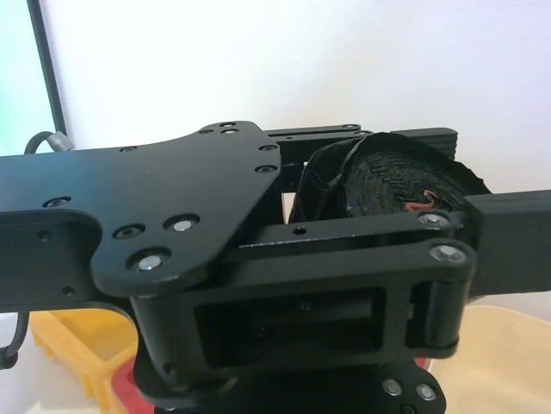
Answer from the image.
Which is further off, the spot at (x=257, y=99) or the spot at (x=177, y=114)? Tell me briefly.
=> the spot at (x=177, y=114)
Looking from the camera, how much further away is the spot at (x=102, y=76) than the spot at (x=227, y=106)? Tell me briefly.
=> Estimated 15.6 centimeters.
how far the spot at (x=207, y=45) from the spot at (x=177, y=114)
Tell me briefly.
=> Roughly 12.4 centimeters.
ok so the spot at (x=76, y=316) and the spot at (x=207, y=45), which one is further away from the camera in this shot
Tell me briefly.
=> The spot at (x=207, y=45) is further.
